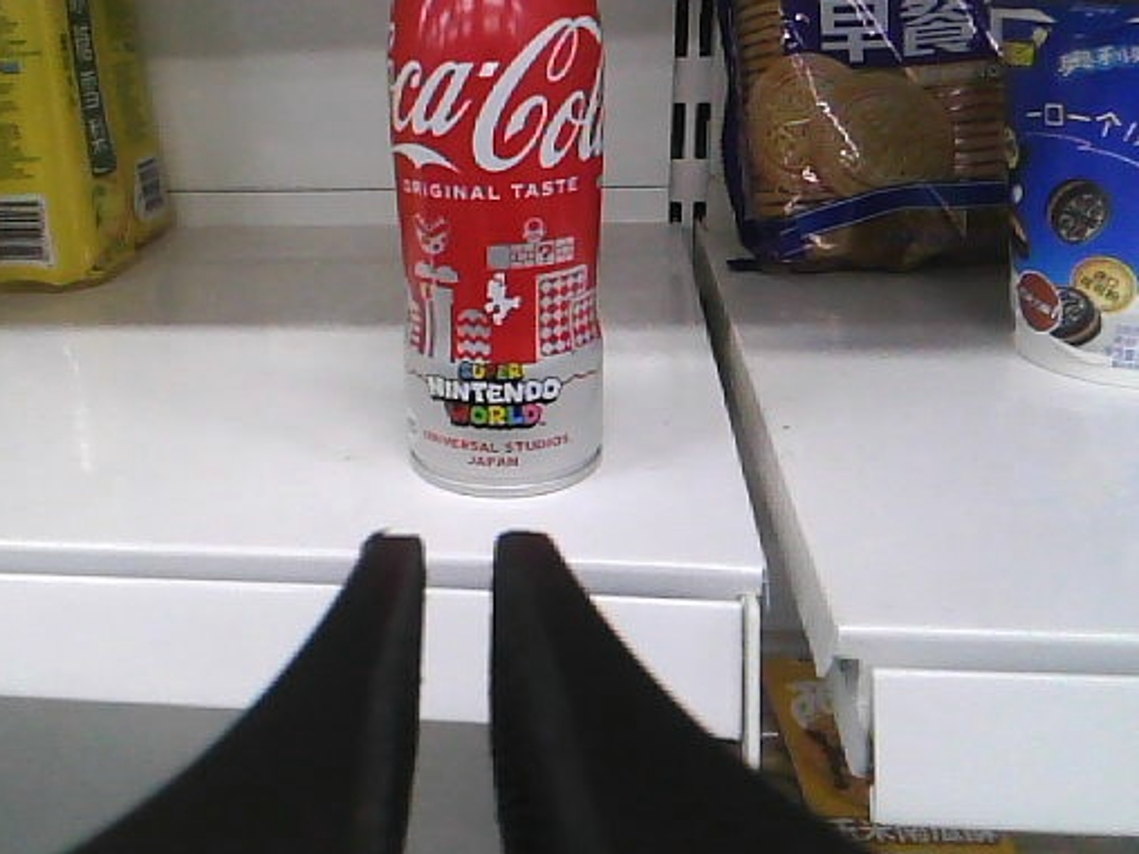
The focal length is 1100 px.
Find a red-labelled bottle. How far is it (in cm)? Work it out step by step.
Pixel: (494, 36)
Opposite edges: (395, 164), (602, 164)
Size in pixels = 602 - 395 = 207 px
True size ≈ 4.9 cm
Depth = focal length · true size / size in pixels = 1100 · 4.9 / 207 = 26.0 cm
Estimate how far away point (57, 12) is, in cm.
45.5
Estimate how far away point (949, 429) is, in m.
0.304
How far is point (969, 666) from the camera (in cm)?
21.0
